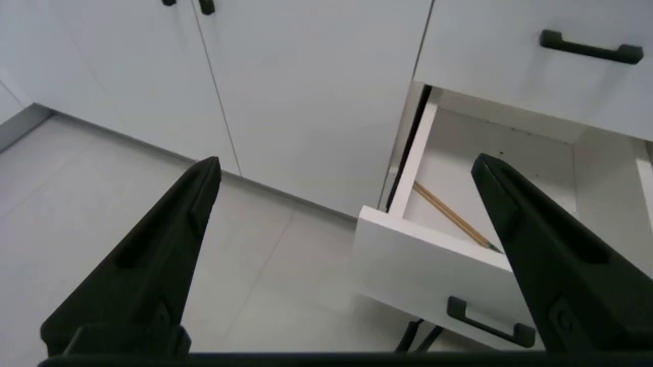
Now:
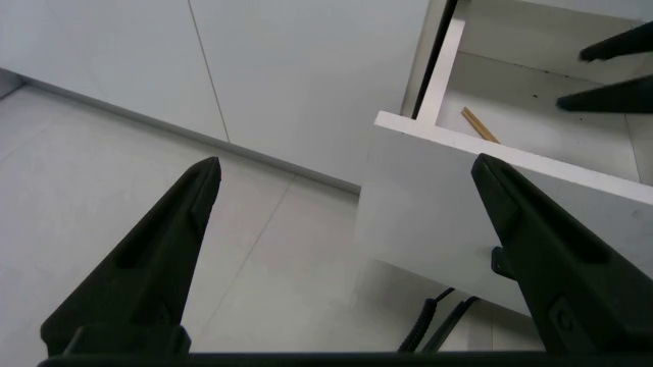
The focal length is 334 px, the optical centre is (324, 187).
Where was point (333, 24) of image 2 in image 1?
[333, 97]
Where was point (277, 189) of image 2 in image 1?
[282, 216]
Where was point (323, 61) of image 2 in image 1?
[325, 122]
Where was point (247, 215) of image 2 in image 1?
[256, 240]
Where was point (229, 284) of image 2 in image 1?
[241, 303]
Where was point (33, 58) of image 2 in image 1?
[65, 95]
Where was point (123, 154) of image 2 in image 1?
[145, 181]
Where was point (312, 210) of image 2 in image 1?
[314, 236]
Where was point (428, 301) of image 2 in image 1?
[410, 323]
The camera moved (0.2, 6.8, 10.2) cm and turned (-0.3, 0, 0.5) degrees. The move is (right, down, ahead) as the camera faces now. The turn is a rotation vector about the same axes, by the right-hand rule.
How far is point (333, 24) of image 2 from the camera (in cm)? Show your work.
Match in image 1: (333, 97)
Lens distortion: small
With the camera's turn undone = (333, 97) rotated by (0.3, 0, -0.5) degrees = (332, 95)
Disparity in y = 95 - 24 = 71 px
Pixels from centre = 95 - 187 = -92 px
Depth = (focal length * move down - pixels from centre * move ahead) / disparity = (334 * 6.8 - (-92) * 10.2) / 71 = (2271.2 - (-938.4)) / 71 = 3209.6 / 71 = 45.2 cm
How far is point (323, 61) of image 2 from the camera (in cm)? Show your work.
Match in image 1: (325, 122)
Lens distortion: small
With the camera's turn undone = (325, 122) rotated by (0.3, 0, -0.5) degrees = (324, 120)
Disparity in y = 120 - 61 = 59 px
Pixels from centre = 120 - 187 = -67 px
Depth = (focal length * move down - pixels from centre * move ahead) / disparity = (334 * 6.8 - (-67) * 10.2) / 59 = (2271.2 - (-683.4)) / 59 = 2954.6 / 59 = 50.1 cm
